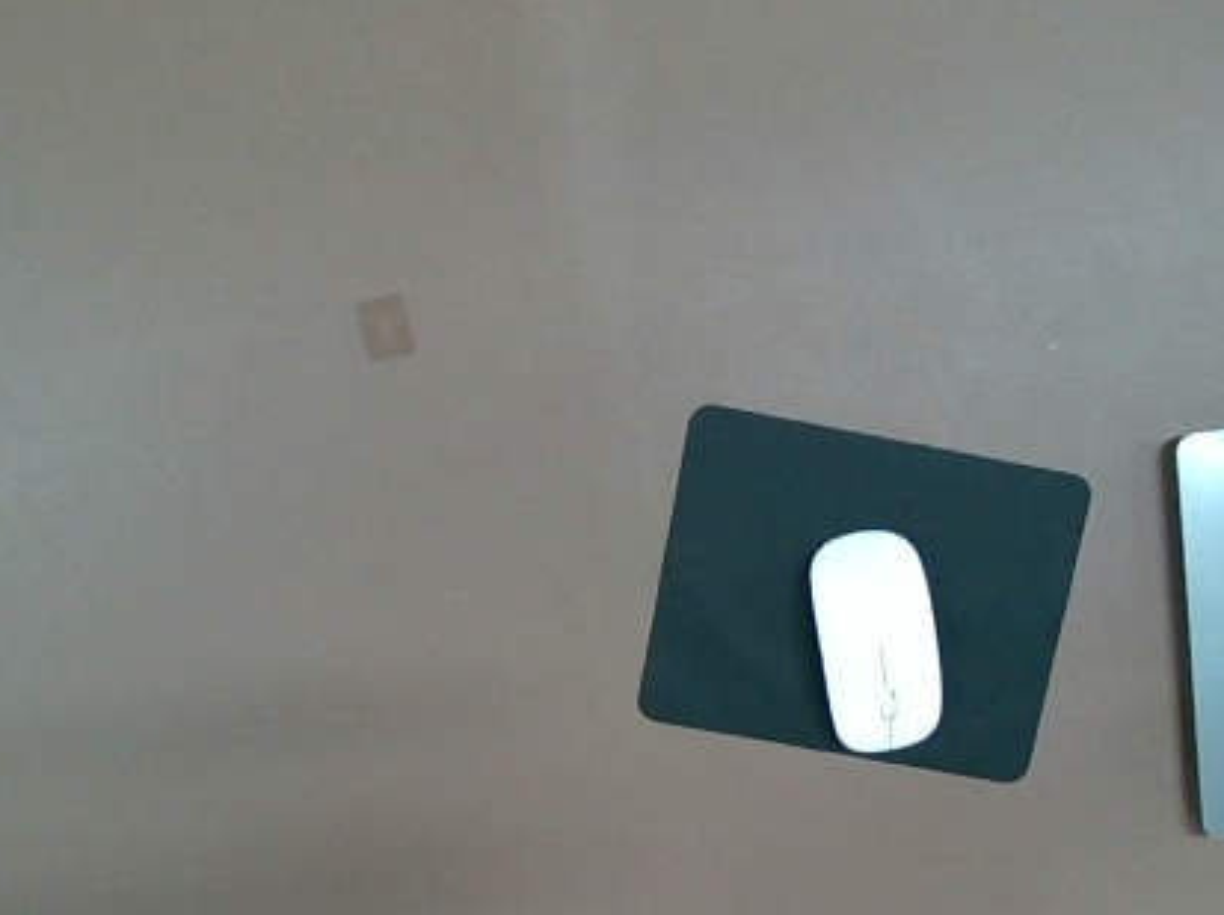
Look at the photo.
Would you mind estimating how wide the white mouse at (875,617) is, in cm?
About 5.6 centimeters.

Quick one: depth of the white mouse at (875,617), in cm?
About 57.0 centimeters.

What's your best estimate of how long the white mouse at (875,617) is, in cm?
About 11.0 centimeters.

